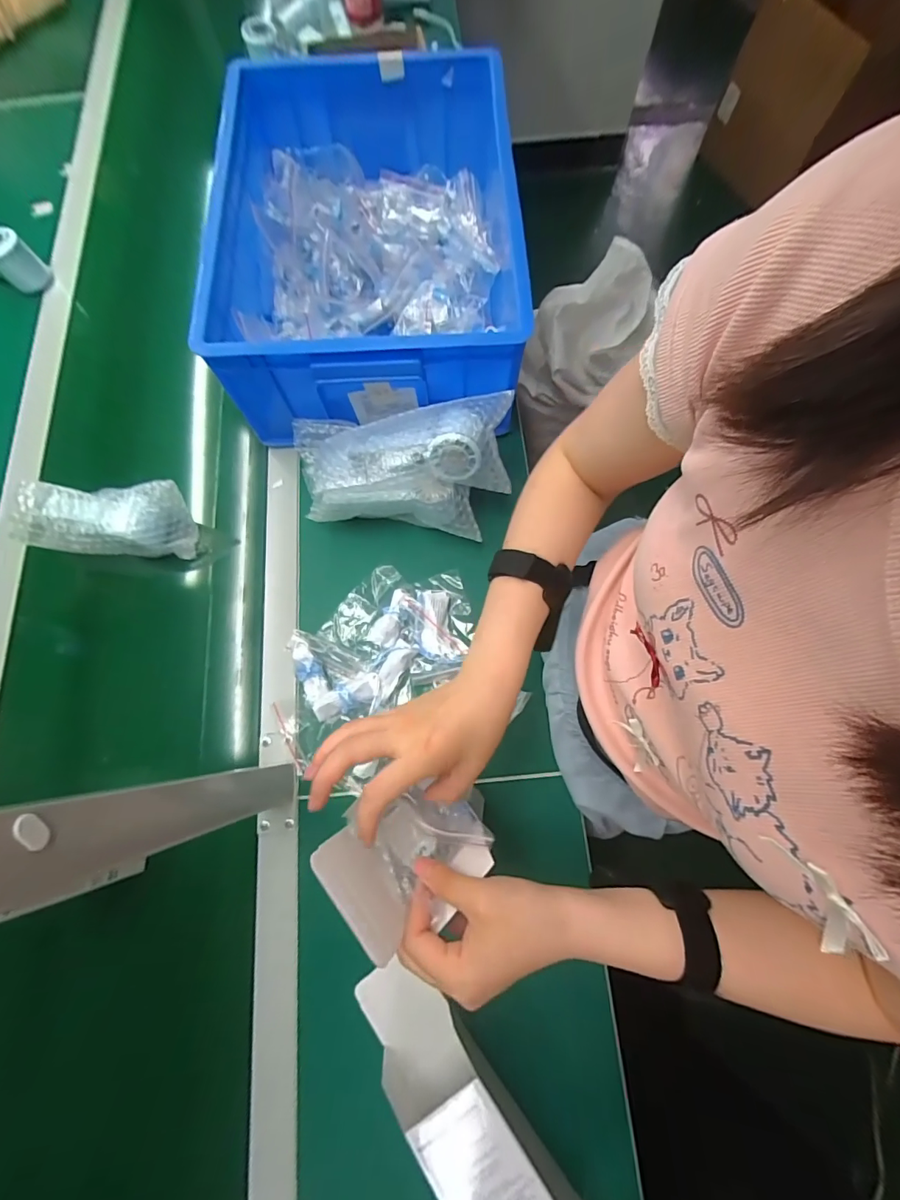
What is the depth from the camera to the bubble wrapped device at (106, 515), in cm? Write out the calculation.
Edges: (12, 516), (198, 526)
True size across the line of sight ≈ 21.3 cm
Apparent size = √((198 − 12)² + (526 − 516)²) = 186 px
Focal length ≈ 460 px
Distance = focal length × true size / apparent size = 460 × 21.3 / 186 = 52.7 cm
